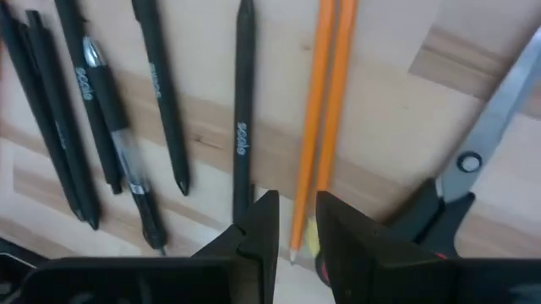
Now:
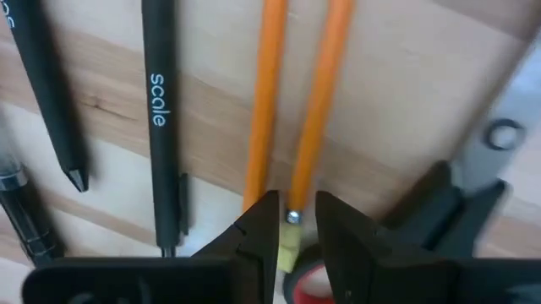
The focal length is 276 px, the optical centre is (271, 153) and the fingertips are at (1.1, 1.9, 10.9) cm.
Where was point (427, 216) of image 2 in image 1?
[418, 215]
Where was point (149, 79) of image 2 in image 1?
[236, 125]
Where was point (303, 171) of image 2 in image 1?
[323, 178]
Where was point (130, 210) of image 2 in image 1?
[215, 209]
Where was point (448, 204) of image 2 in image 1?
[434, 208]
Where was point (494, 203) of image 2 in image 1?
[468, 208]
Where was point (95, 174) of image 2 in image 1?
[194, 184]
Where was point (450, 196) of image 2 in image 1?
[435, 202]
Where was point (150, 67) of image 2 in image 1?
[237, 118]
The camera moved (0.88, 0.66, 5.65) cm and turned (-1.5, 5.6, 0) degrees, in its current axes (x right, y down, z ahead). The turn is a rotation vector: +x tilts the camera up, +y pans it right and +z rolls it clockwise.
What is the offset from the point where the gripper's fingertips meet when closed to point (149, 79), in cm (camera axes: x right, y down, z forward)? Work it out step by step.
In image 1: (236, 125)
Lens distortion: small
Corrected for the turn = (236, 125) rotated by (1.5, -5.6, 0) degrees = (208, 117)
Disparity in x = 208 - 149 = 59 px
Pixels from centre = 208 - 271 = -63 px
Depth = (focal length * move right - pixels from centre * move ahead) / disparity = (276 * 0.88 - (-63) * 5.65) / 59 = (242.88 - (-355.95)) / 59 = 598.83 / 59 = 10.1 cm
Right of the camera = (x - centre x) * depth / focal length = (149 - 271) * 10.1 / 276 = -4.5 cm
Down from the camera = (y - centre y) * depth / focal length = (79 - 153) * 10.1 / 276 = -2.7 cm
Offset = (right, down, depth) - fingertips = (-4.5, -2.7, 10.1) - (1.1, 1.9, 10.9) = (-5.6, -4.6, -0.8) cm
Would the fingertips close on that exact spot? no
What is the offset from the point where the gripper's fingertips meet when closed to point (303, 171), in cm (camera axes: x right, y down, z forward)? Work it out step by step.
In image 1: (323, 178)
Lens distortion: small
Corrected for the turn = (323, 178) rotated by (1.5, -5.6, 0) degrees = (295, 170)
Disparity in x = 295 - 303 = -8 px, too small to triangulate
Depth ~ 10.4 cm
Right of the camera = (x - centre x) * depth / focal length = (303 - 271) * 10.4 / 276 = 1.2 cm
Down from the camera = (y - centre y) * depth / focal length = (171 - 153) * 10.4 / 276 = 0.7 cm
Offset = (right, down, depth) - fingertips = (1.2, 0.7, 10.4) - (1.1, 1.9, 10.9) = (0.1, -1.2, -0.5) cm
Would the fingertips close on that exact spot? maybe
